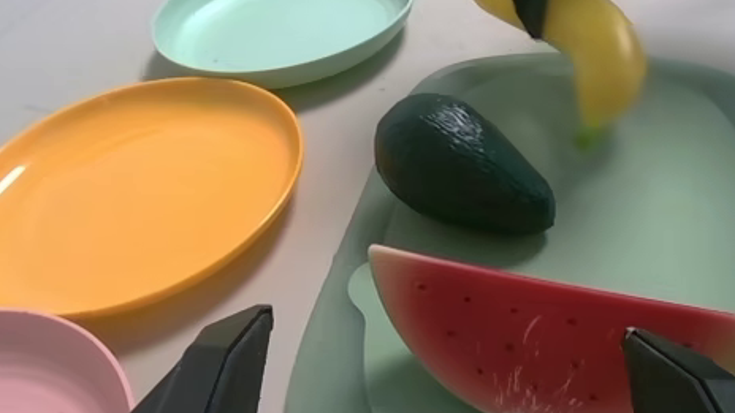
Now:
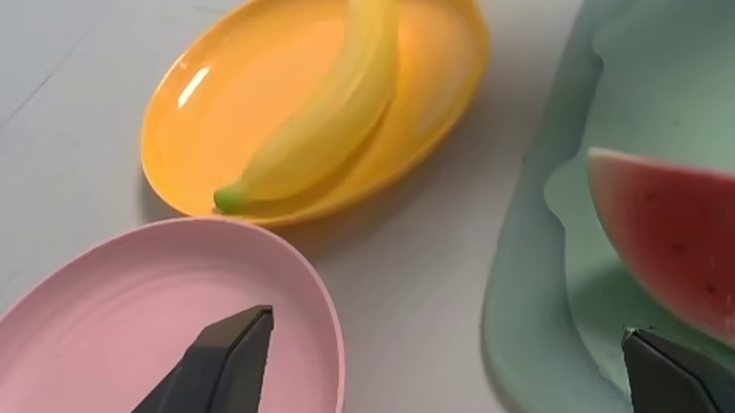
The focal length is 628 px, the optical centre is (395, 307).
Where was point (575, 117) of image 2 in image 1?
[379, 223]
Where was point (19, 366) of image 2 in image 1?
out of view
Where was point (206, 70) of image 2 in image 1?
[23, 167]
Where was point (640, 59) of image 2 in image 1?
hidden
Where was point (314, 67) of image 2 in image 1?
[139, 168]
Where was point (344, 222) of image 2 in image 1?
[157, 316]
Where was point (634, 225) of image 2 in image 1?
[411, 313]
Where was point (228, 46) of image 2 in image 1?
[52, 144]
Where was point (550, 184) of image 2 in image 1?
[354, 281]
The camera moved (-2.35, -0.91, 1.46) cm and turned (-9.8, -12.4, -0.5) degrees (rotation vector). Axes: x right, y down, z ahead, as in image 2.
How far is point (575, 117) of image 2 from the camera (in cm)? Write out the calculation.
Match in image 1: (379, 223)
Lens distortion: small
With the camera's turn undone = (379, 223) rotated by (9.8, 12.4, 0.5) degrees = (520, 107)
Disparity in x = 520 - 575 = -55 px
Pixels from centre = 520 - 395 = 125 px
Depth = (focal length · move right - pixels from centre · move ahead) / disparity = (628 · (-2.35) - 125 · 1.46) / (-55) = (-1475.8 - 182.5) / (-55) = -1658.3 / (-55) = 30.2 cm
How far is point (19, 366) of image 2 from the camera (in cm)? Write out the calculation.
Match in image 1: out of view, so can't triangulate
Estimated depth ≈ 30.1 cm
